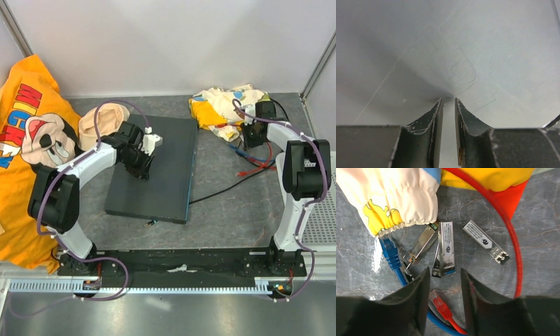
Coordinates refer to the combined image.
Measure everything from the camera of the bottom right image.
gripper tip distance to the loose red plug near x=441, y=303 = 5.2 cm
